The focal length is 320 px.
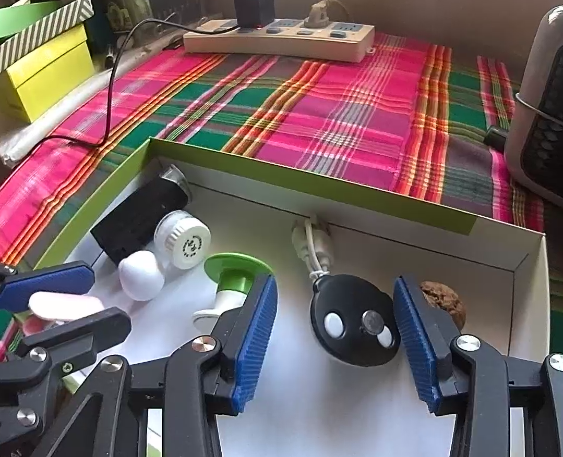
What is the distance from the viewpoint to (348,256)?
164 millimetres

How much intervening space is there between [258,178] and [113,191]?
0.095 m

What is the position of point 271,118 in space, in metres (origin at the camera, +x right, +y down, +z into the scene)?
(-0.010, -0.090, 0.254)

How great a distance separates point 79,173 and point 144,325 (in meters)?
0.177

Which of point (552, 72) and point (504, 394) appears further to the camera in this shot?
point (552, 72)

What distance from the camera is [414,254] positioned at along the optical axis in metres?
0.159

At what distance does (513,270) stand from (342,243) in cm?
9.6

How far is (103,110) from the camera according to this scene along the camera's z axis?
0.316 m

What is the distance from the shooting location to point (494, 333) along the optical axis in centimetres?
12.5

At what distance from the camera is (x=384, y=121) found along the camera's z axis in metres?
0.238

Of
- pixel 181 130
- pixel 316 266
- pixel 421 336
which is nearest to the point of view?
pixel 421 336

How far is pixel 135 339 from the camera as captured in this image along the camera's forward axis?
150mm

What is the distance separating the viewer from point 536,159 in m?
0.150

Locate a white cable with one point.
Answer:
(313,258)

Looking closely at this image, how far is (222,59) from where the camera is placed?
360mm

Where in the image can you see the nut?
(444, 301)

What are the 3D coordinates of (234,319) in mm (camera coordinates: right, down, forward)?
(-15, 29, 98)

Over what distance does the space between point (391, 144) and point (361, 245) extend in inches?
3.73

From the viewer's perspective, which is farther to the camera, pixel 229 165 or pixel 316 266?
pixel 229 165
